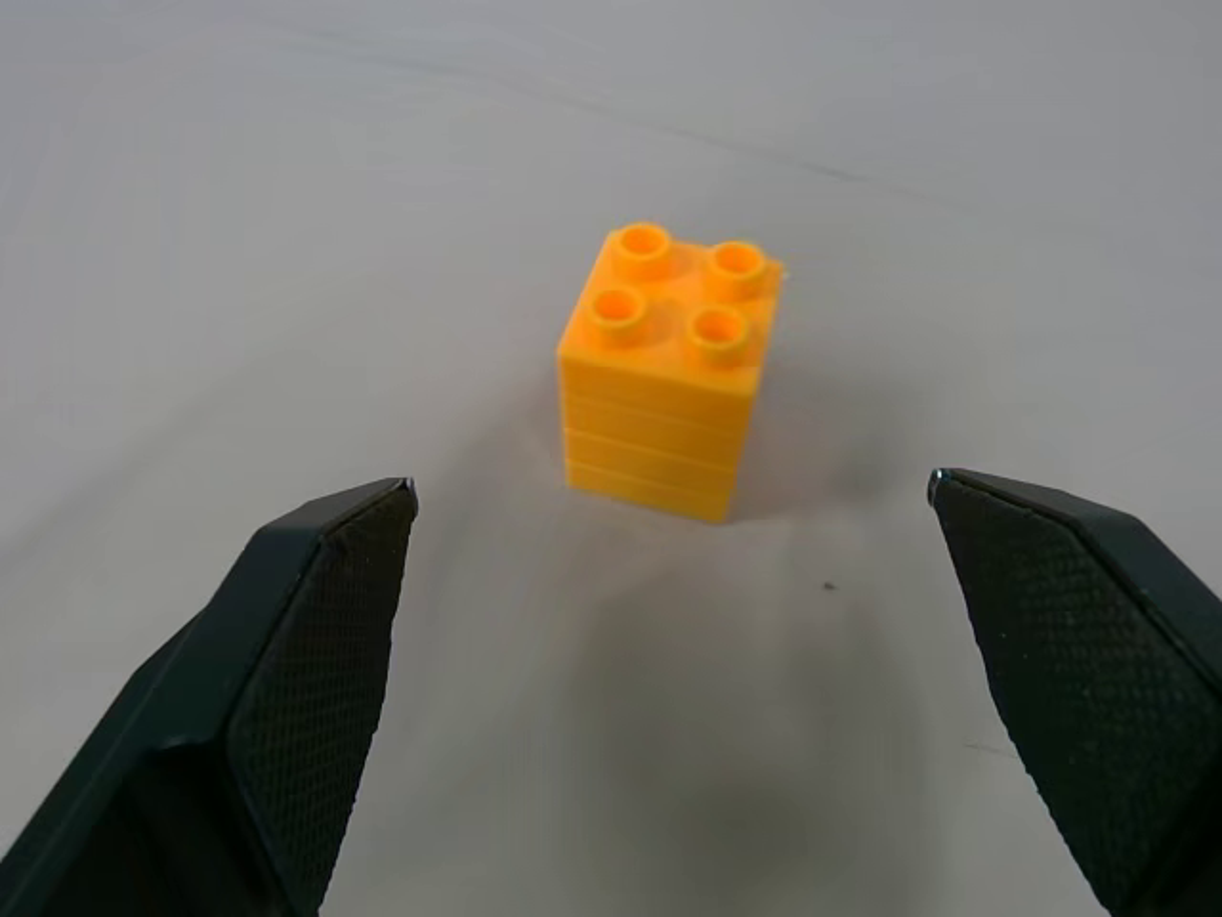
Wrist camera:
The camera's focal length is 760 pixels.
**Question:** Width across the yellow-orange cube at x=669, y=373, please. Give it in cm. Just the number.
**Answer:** 3.3

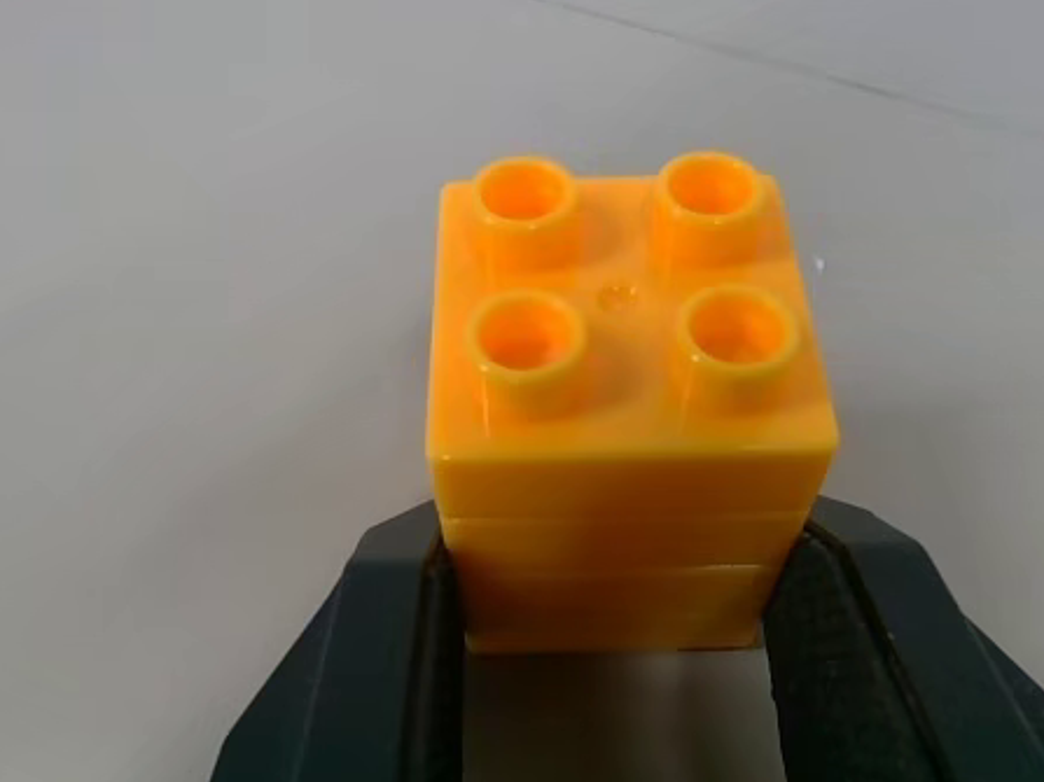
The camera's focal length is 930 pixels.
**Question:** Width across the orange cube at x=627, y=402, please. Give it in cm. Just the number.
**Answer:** 3.1

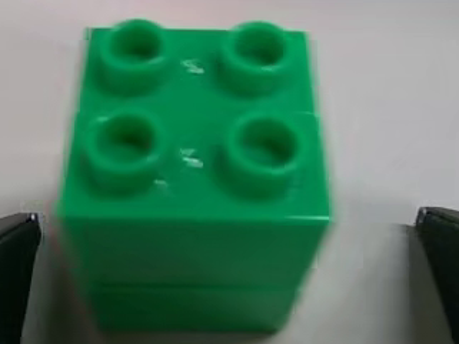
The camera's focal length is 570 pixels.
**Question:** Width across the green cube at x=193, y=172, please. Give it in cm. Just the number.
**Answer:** 3.1

